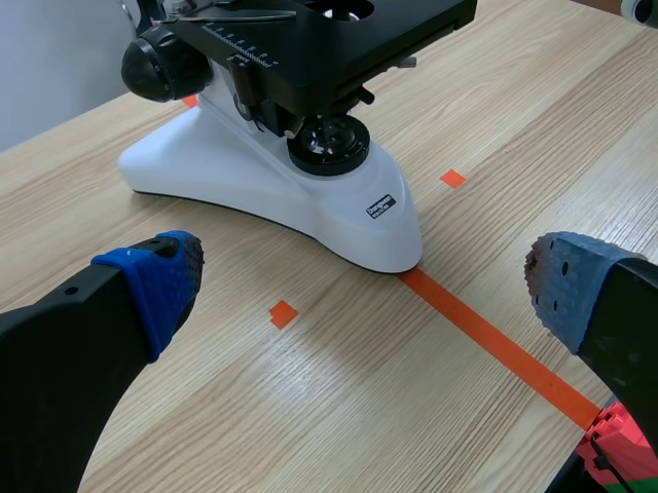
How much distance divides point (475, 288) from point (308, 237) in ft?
0.49

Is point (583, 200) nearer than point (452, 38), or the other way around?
point (583, 200)

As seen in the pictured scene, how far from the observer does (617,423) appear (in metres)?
0.24

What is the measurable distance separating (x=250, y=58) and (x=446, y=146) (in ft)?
0.92

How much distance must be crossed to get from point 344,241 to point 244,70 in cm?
15.1

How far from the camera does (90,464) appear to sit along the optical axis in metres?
0.27

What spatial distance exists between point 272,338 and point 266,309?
0.03 metres

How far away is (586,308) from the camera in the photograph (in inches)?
3.53

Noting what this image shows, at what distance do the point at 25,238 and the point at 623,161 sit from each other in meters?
0.59

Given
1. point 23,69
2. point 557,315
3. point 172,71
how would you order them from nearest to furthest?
1. point 557,315
2. point 172,71
3. point 23,69

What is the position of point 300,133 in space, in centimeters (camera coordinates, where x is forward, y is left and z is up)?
(31.1, 2.4, 9.3)

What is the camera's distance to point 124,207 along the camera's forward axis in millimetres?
400

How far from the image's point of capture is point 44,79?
1.17 meters

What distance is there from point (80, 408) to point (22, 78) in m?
1.44

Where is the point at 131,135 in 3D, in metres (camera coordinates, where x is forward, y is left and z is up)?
(0.469, 0.235, 0.139)

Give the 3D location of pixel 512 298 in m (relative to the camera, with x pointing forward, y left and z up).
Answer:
(0.320, -0.143, -0.035)

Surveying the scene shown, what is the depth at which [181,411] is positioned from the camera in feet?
0.93

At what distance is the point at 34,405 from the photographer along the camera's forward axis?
63mm

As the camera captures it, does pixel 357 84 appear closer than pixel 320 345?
Yes

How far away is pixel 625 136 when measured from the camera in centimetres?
42.0

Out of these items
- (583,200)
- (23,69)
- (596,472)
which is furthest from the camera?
(23,69)

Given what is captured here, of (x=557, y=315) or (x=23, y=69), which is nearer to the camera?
(x=557, y=315)

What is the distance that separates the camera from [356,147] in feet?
0.99
